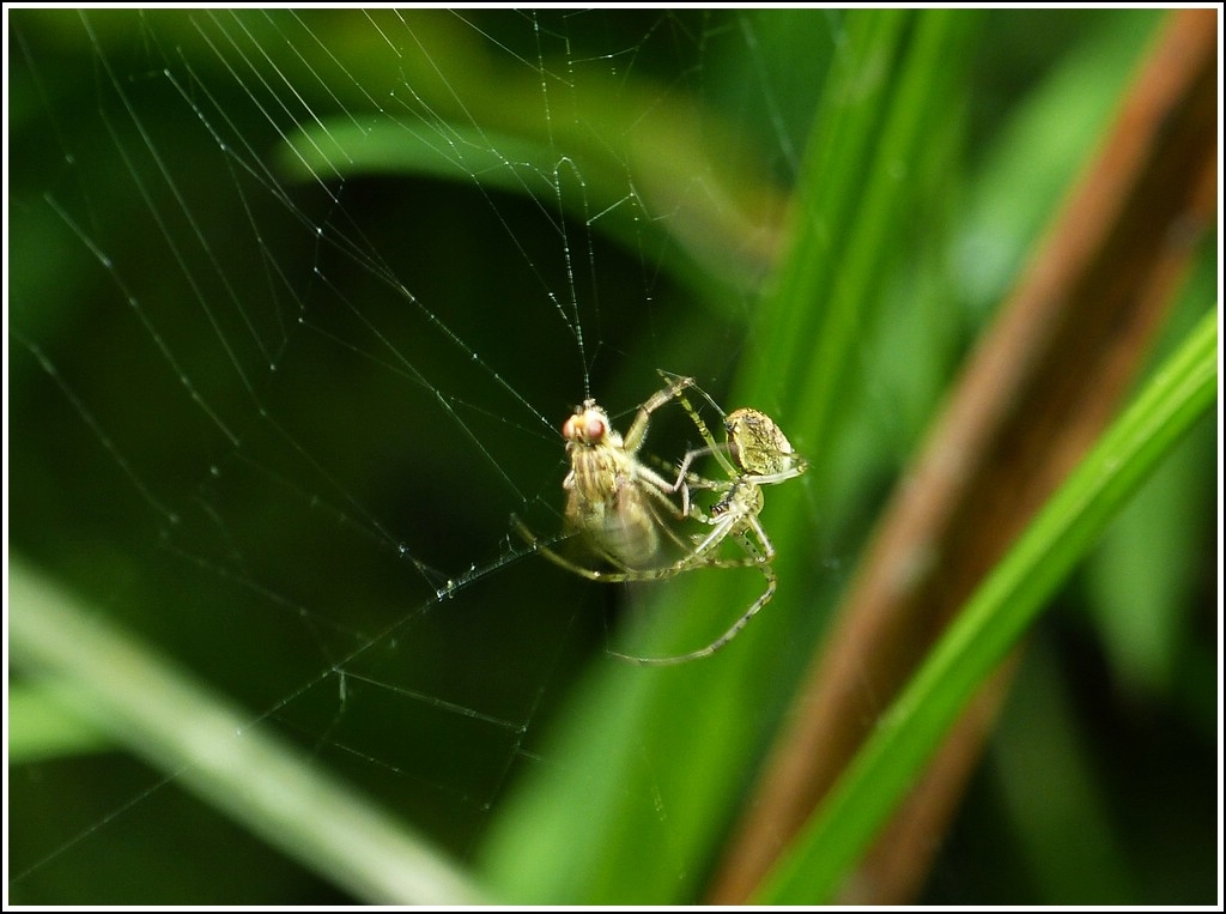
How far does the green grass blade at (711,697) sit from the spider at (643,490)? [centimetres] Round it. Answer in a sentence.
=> The distance is about 1 cm.
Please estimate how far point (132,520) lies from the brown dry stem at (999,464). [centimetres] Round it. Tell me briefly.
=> Approximately 5 cm.
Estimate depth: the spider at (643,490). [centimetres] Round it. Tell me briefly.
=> 8 cm.
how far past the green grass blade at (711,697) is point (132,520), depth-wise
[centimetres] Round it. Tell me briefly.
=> Roughly 2 cm farther from the camera.
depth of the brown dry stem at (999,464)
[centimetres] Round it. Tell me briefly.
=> About 8 cm.
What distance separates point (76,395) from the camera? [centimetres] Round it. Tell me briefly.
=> Roughly 10 cm.
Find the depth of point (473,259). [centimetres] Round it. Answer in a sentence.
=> I'd estimate 9 cm.
